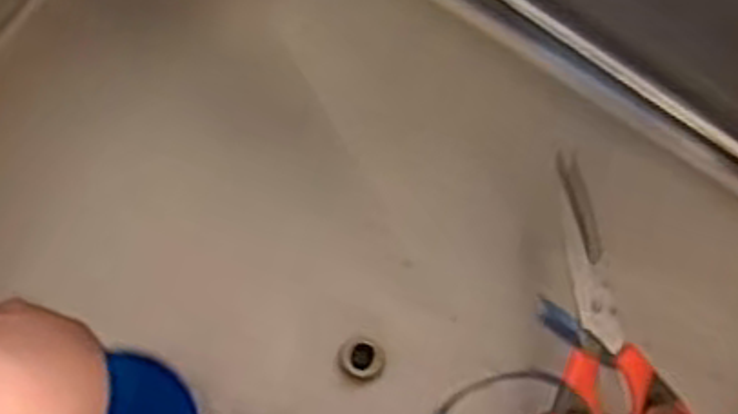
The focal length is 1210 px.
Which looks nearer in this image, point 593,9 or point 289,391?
point 289,391

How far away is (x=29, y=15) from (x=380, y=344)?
29.6cm

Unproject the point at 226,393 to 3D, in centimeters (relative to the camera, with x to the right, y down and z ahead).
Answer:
(-8.2, 10.7, 70.3)

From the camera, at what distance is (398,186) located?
726mm

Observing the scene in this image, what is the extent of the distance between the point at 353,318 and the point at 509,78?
0.174 meters

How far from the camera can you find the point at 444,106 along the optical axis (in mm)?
730

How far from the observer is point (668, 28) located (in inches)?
34.83

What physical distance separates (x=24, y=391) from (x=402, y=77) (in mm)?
383

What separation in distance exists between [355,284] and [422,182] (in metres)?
0.074

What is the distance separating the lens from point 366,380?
70.8cm

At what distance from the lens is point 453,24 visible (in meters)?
0.728

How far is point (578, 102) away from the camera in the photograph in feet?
2.431

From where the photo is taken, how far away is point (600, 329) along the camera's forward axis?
0.626 metres

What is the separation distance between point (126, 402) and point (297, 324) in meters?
0.114

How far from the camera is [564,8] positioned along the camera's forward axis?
0.902 meters

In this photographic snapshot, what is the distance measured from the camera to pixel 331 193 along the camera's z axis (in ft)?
2.386

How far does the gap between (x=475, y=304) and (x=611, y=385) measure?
0.435 feet

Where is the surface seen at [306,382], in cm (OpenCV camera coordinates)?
(-3.6, 10.0, 70.0)

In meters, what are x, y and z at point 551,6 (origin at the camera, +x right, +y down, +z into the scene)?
(0.138, -0.152, 0.905)

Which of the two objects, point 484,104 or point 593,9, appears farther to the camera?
point 593,9
